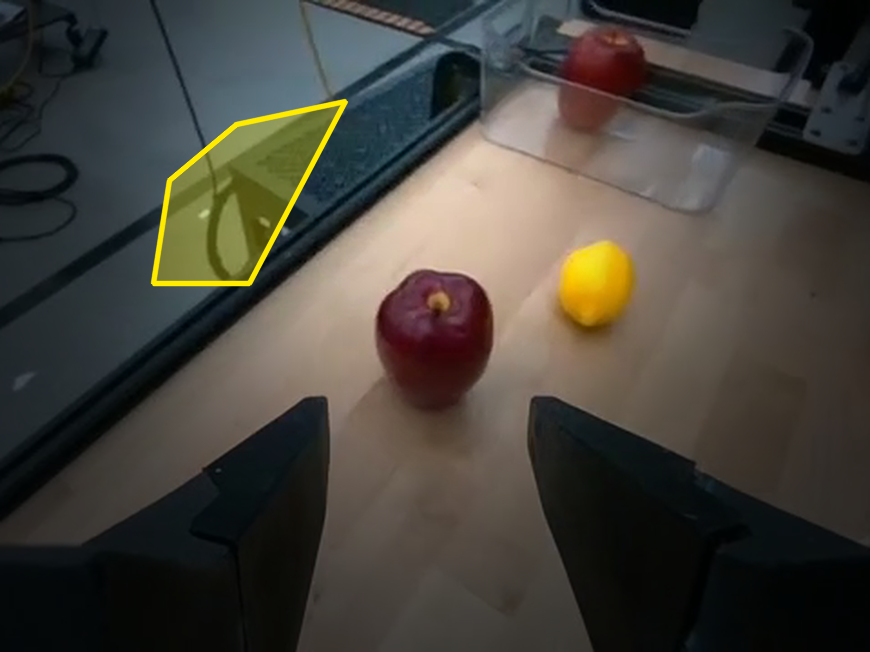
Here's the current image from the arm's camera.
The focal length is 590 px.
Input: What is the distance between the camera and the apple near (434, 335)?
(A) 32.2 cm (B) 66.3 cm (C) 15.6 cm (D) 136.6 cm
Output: (A) 32.2 cm
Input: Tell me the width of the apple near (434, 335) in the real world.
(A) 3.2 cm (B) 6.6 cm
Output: (B) 6.6 cm
